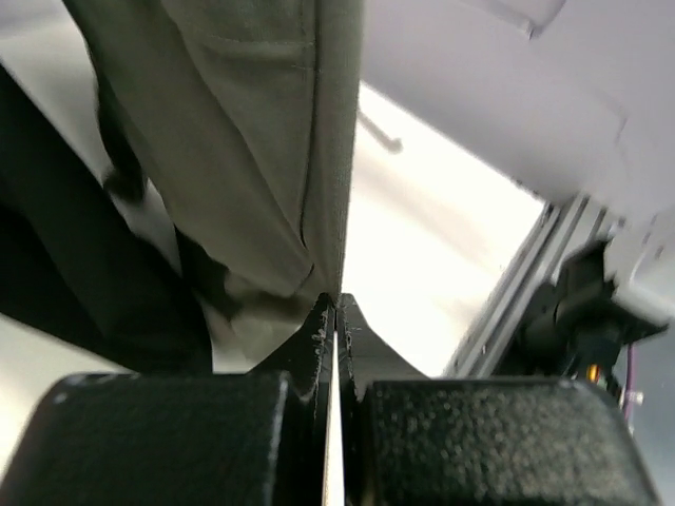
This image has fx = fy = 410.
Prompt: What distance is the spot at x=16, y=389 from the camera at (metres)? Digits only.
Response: 0.315

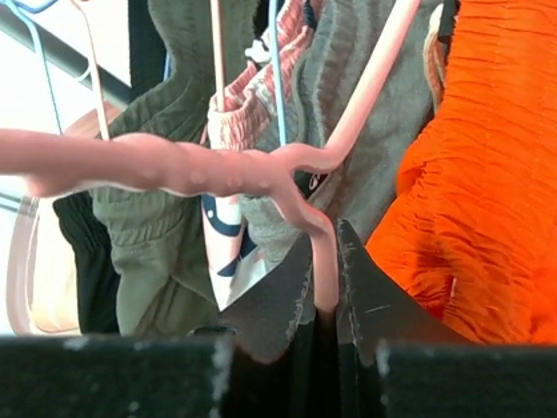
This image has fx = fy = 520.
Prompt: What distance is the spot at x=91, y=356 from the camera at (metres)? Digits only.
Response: 0.039

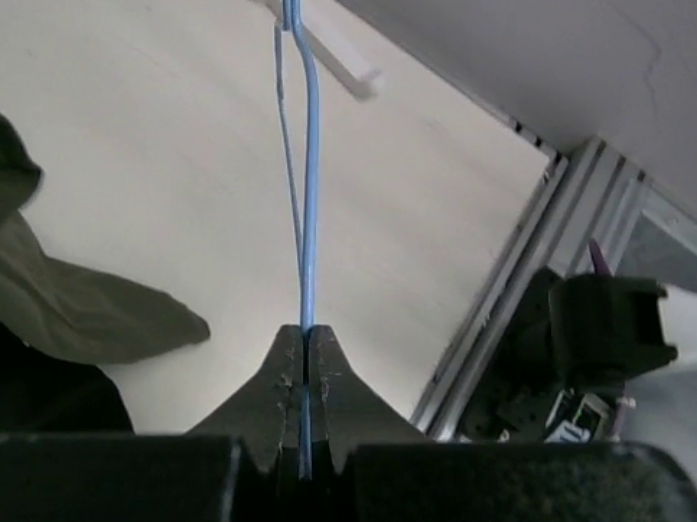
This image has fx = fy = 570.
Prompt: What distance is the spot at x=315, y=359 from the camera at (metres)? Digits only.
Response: 0.115

